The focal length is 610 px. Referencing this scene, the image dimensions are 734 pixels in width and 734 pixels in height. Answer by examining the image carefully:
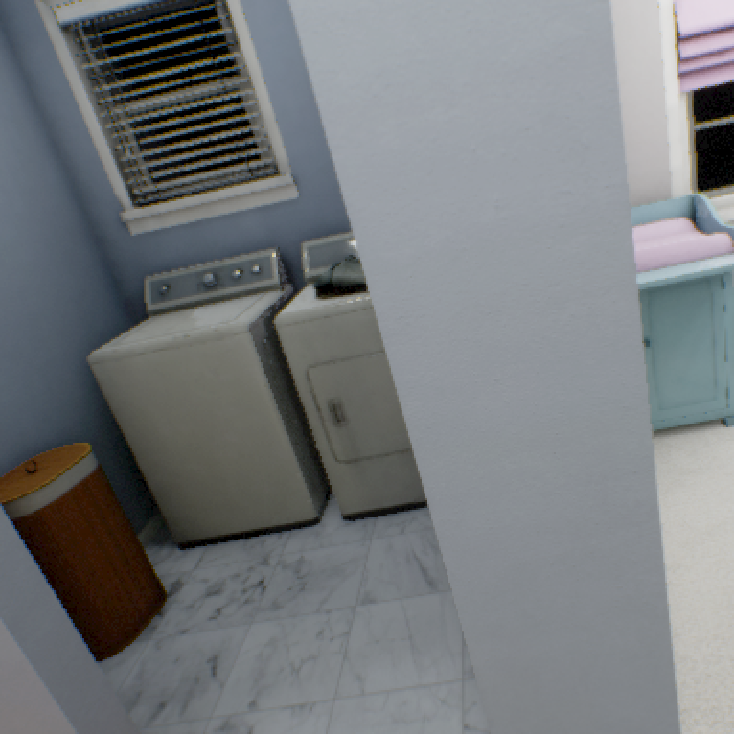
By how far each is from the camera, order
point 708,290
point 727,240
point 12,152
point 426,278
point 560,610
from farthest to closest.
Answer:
point 12,152 > point 708,290 > point 727,240 > point 560,610 > point 426,278

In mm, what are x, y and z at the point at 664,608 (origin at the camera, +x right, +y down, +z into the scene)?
(524, 427, 989)

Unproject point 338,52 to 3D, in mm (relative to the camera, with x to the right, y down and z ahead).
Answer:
(-27, -375, 777)

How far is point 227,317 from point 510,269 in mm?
2040

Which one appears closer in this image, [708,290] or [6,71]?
[708,290]

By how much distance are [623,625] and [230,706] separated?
142cm

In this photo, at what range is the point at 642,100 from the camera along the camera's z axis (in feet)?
8.77

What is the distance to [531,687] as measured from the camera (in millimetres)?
1092

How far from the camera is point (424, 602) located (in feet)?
6.95

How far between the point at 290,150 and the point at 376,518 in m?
1.74

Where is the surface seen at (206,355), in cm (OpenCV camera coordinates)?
(-62, -4, 260)

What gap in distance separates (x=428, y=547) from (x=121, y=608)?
116 cm

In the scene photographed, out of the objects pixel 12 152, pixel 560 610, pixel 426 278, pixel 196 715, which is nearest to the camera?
pixel 426 278

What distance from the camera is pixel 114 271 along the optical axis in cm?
336

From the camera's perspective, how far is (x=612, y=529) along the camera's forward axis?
0.95 meters

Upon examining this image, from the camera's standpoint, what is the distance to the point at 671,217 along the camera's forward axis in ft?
8.76

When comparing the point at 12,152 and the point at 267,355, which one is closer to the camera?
the point at 267,355

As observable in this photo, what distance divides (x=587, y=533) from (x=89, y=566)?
1.94 m

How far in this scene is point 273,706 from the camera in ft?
6.24

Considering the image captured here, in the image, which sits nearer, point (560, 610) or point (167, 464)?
point (560, 610)

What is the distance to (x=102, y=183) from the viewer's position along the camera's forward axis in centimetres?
321

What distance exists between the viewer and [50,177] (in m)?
3.08

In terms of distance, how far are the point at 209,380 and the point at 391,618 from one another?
1.21 metres
